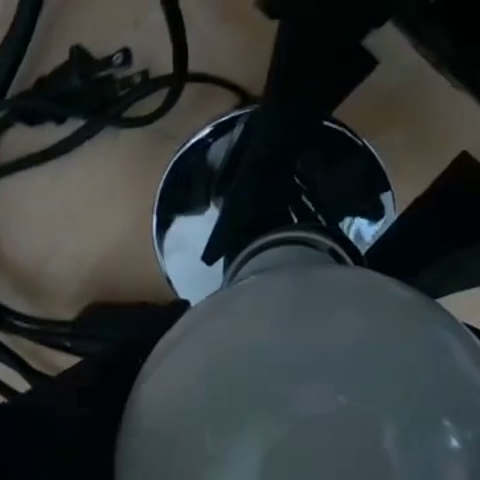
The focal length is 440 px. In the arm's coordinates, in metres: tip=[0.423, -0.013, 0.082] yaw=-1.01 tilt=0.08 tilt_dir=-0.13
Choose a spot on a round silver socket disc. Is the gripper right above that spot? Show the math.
Round silver socket disc: at (188, 200)
Going straight down, the gripper lands at: (268, 234)
Error right in the image: about -0.032 m
Error up in the image: about 0.015 m
Image right, in the arm's axes = (cos(yaw), sin(yaw)) = (cos(-1.01), sin(-1.01)) = (0.532, -0.847)
Image up, in the arm's axes = (-sin(yaw), cos(yaw)) = (0.847, 0.532)
Move = error right * image right + error up * image up = -0.032 * (0.532, -0.847) + 0.015 * (0.847, 0.532) = (-0.004, 0.035) m
Goal = tip + move = (0.423, -0.013) + (-0.004, 0.035) = (0.419, 0.022) m
Distance to move = sqrt((-0.004)^2 + 0.035^2) = 0.035 m
Lined up (within 0.02 m)? 0.035 >= 0.02, so no
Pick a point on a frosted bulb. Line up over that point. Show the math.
Frosted bulb: at (315, 360)
Going straight down, the gripper lands at: (268, 234)
Error right in the image: about -0.005 m (measured parallel to the ground, though from here the point appears right of the landing spot)
Error up in the image: about 0.020 m (measured parallel to the ground, though from here the point appears below the landing spot)
Image right, in the arm's axes = (cos(yaw), sin(yaw)) = (cos(-1.01), sin(-1.01)) = (0.532, -0.847)
Image up, in the arm's axes = (-sin(yaw), cos(yaw)) = (0.847, 0.532)
Move = error right * image right + error up * image up = -0.005 * (0.532, -0.847) + 0.020 * (0.847, 0.532) = (0.014, 0.015) m
Goal = tip + move = (0.423, -0.013) + (0.014, 0.015) = (0.437, 0.002) m
Distance to move = sqrt(0.014^2 + 0.015^2) = 0.021 m
Lined up before moving (within 0.02 m)? 0.021 >= 0.02, so no
